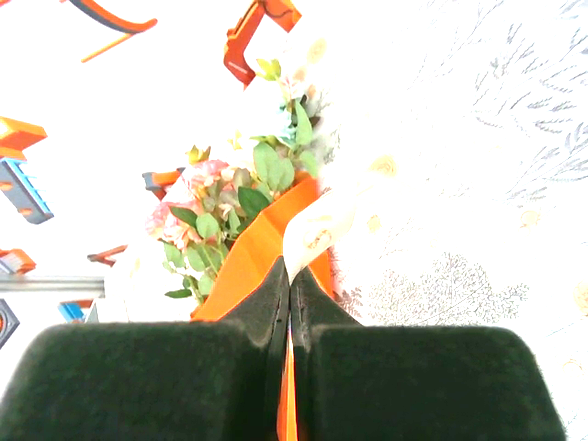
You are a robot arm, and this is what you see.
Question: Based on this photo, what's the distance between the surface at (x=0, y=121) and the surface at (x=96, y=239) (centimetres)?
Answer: approx. 38.2 cm

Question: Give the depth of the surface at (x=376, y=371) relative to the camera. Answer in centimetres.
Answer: approx. 3.2 cm

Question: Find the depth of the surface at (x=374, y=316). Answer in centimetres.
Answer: approx. 35.9 cm

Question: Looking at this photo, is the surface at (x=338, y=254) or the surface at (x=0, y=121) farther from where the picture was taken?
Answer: the surface at (x=0, y=121)

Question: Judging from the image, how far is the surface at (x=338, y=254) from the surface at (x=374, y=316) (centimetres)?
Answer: approx. 7.8 cm

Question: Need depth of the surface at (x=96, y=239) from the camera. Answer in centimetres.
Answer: approx. 85.2 cm

